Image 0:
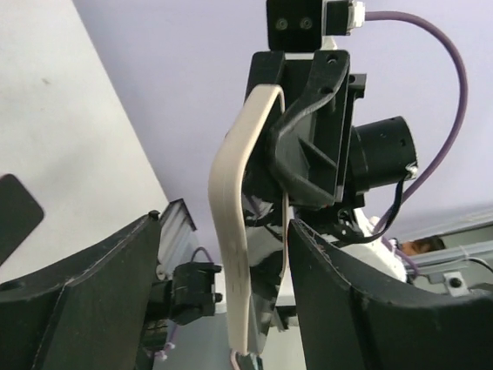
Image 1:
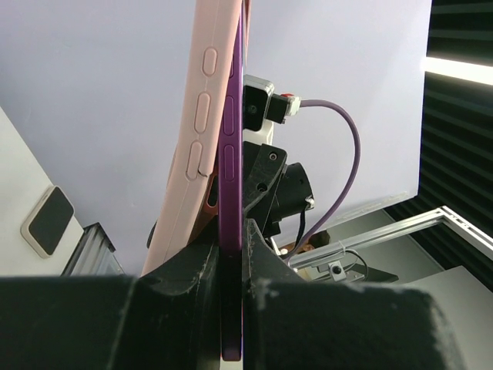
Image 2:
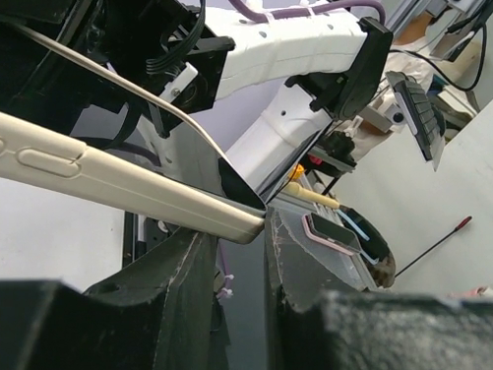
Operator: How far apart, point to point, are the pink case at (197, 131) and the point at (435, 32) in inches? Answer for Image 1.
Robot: Straight line: 106.9in.
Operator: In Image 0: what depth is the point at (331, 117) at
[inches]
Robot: 8.5in, roughly.
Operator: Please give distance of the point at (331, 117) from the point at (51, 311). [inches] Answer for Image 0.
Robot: Best guess: 7.5in.
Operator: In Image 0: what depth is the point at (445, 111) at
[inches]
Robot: I'd estimate 29.0in.
